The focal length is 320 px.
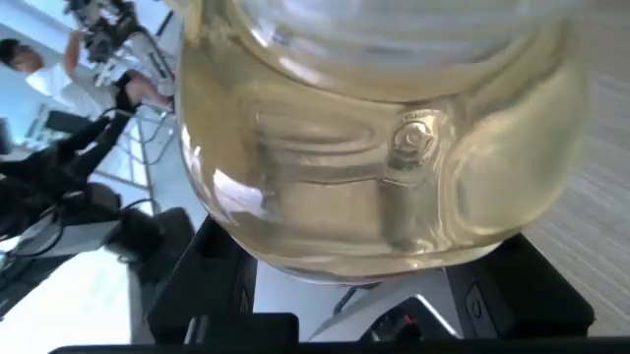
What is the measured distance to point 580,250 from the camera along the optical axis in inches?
8.86

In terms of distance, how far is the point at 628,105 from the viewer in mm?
244

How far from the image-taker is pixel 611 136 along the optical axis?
242 millimetres

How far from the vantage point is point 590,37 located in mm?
283

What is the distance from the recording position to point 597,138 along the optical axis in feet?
0.811

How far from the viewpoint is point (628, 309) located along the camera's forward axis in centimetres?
20.1

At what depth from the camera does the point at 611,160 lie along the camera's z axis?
0.236 m
